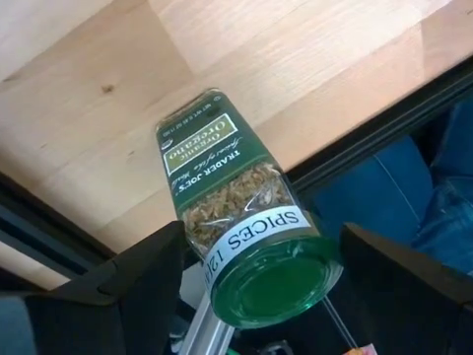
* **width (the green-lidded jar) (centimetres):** 4
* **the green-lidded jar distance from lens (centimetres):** 9
